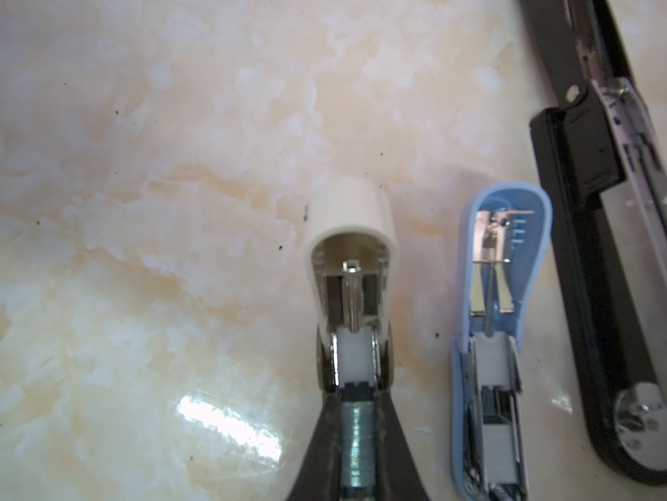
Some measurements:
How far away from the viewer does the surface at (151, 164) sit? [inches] 5.8 inches
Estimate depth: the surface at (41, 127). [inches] 6.1 inches
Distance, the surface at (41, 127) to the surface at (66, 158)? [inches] 0.9 inches
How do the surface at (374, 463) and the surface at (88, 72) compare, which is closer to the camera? the surface at (374, 463)
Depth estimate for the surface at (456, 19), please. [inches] 6.0 inches
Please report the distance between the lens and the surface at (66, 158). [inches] 5.9 inches
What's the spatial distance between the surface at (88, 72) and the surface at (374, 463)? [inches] 8.6 inches
